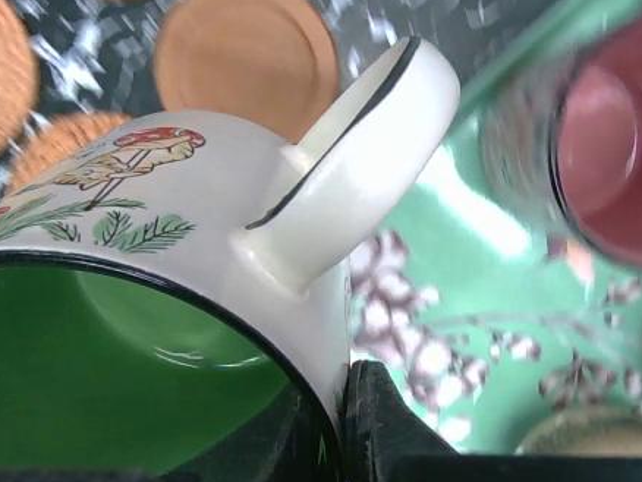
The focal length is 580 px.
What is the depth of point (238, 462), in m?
0.080
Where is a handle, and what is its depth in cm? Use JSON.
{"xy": [373, 142], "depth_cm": 10.2}
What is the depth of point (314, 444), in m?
0.111
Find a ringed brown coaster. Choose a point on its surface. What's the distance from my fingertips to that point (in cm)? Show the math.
Where the fingertips would meet: pixel (337, 370), depth ≈ 14.9 cm
Ringed brown coaster: pixel (245, 50), depth ≈ 27.8 cm
Ahead = object depth − fingertip depth = 27.8 − 14.9 = 12.9 cm
Right of the fingertips ≈ -5.2 cm
Down from the fingertips ≈ -14.1 cm
Straight-line distance = √(ahead² + right² + down²) = √(12.9² + (-5.2)² + (-14.1)²) = 19.8 cm
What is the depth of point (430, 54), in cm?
11.3
